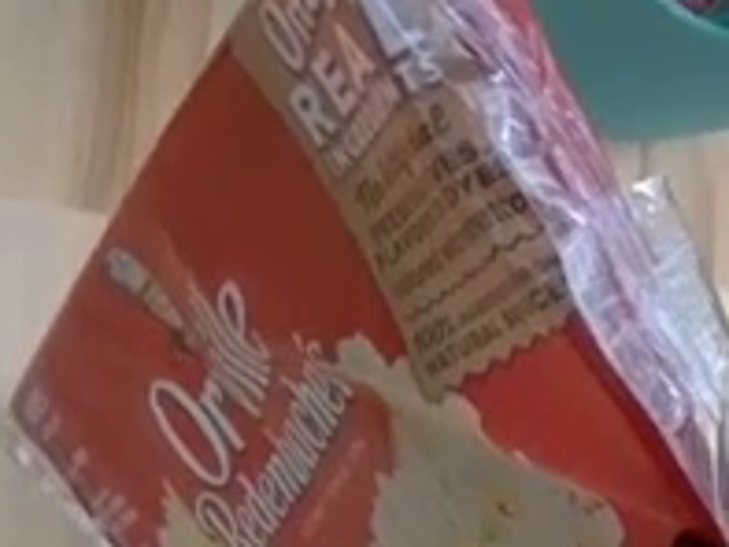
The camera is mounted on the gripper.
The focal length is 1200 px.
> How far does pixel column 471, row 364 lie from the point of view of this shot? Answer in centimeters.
11.1 centimeters
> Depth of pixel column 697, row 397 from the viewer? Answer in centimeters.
10.0 centimeters
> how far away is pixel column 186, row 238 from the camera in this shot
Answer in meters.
0.148 meters
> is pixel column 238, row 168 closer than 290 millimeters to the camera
yes
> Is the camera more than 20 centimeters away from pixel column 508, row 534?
no
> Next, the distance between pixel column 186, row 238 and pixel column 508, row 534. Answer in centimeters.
5.5 centimeters
